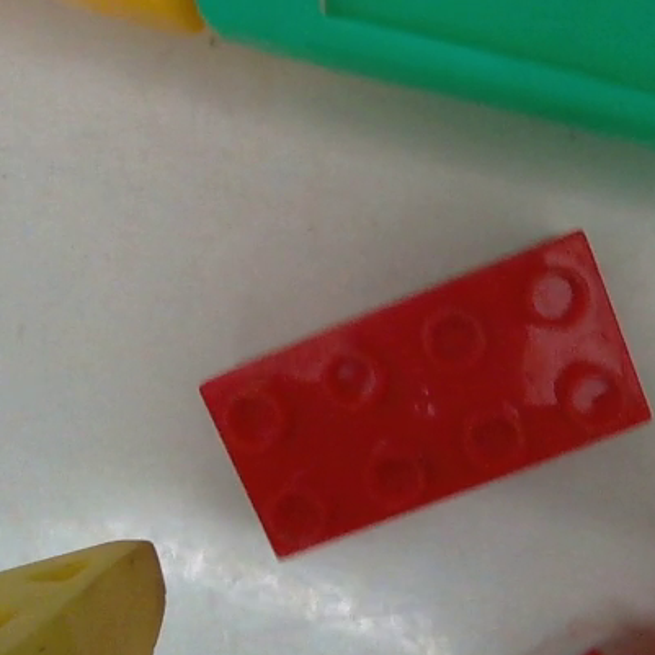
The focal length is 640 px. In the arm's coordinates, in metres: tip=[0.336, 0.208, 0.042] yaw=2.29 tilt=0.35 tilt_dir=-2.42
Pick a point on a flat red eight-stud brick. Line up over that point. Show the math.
Flat red eight-stud brick: pixel (423, 387)
Going straight down, the gripper lands at: (433, 508)
Offset right in the picture ≈ -0.002 m
Offset up in the picture ≈ 0.027 m
Picture right, in the arm's axes = (cos(yaw), sin(yaw)) = (cos(2.29), sin(2.29)) = (-0.659, 0.752)
Picture up, in the arm's axes = (-sin(yaw), cos(yaw)) = (-0.752, -0.659)
Move = offset right * picture right + offset up * picture up = -0.002 * (-0.659, 0.752) + 0.027 * (-0.752, -0.659) = (-0.019, -0.019) m
Target = tip + move = (0.336, 0.208) + (-0.019, -0.019) = (0.317, 0.189) m
Length of the move = sqrt((-0.019)^2 + (-0.019)^2) = 0.027 m
Lined up already (within 0.02 m)? 0.027 >= 0.02, so no
